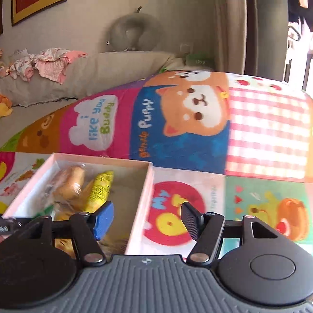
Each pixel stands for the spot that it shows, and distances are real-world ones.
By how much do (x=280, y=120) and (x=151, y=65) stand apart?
0.739 meters

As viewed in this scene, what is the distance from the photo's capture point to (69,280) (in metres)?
0.040

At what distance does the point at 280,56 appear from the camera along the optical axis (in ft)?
2.079

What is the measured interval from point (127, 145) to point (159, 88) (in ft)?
0.471

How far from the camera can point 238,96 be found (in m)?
0.331

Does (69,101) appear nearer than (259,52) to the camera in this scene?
No

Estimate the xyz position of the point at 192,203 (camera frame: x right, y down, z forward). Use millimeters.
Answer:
(63, 82, 306)

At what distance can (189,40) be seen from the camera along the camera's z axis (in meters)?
0.943

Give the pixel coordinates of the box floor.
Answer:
(129, 183)

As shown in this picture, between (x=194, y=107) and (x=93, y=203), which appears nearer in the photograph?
(x=93, y=203)

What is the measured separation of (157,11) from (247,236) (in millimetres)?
1215

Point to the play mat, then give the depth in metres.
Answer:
(264, 135), 0.314 metres

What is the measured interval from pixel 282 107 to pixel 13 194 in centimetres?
61.3

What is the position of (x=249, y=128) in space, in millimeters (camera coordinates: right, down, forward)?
(183, -56, 319)

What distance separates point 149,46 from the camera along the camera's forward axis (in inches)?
35.85

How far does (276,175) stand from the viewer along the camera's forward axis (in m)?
0.318

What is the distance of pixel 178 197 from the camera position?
31.6cm

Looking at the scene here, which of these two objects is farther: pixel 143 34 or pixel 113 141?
pixel 143 34

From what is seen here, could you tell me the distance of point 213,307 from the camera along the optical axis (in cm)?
3.3
